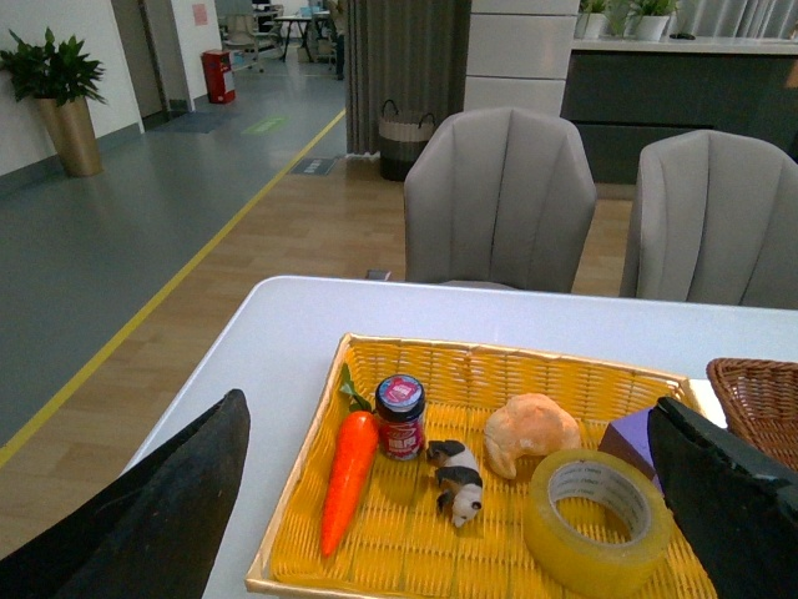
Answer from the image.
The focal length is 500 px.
Across and up/down, how far is the tape at pixel column 599, row 519 from where the TCP is pointing?
Answer: 173 millimeters to the right and 320 millimeters down.
The tape at pixel column 599, row 519: still ahead of the fingertips after they advance 160 millimeters in the direction they face?
Answer: Yes.
